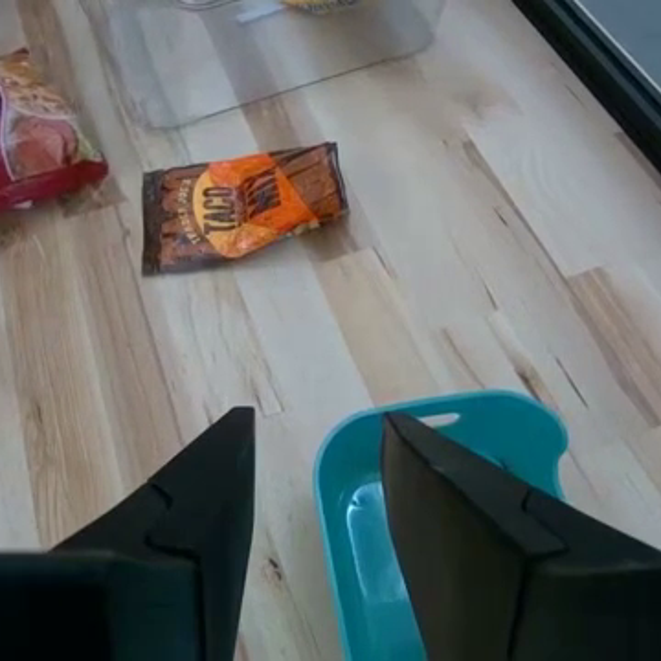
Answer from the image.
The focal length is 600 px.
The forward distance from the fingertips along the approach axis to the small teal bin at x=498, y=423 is 13 centimeters.
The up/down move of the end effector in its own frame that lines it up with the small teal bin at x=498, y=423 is 7 centimeters down.
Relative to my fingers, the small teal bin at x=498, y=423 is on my right.
